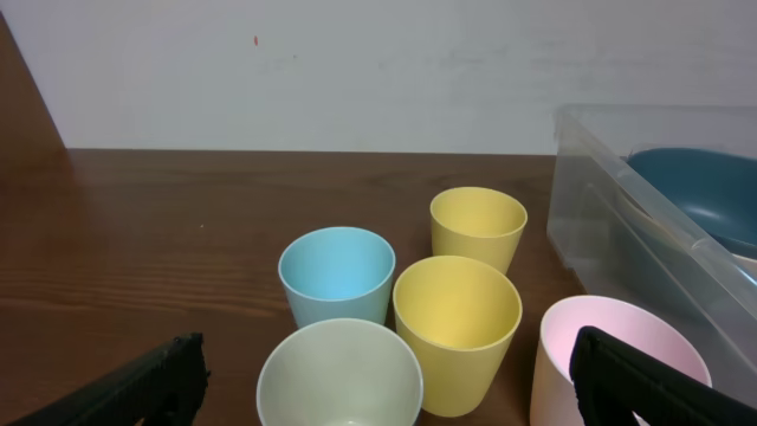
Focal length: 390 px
<question>Of the two sideways gaps around the dark blue bowl near (705, 179), is the gap to the left border the smaller one?
(a) no
(b) yes</question>
<answer>a</answer>
<question>If the pink cup near (613, 315) is the target, is a leftward correction in the camera view the wrong move?
(a) no
(b) yes</question>
<answer>b</answer>
<question>If the camera pans left, does the pink cup near (613, 315) leave the frame earlier or later than whatever is at the centre right now?
(a) later
(b) earlier</question>
<answer>b</answer>
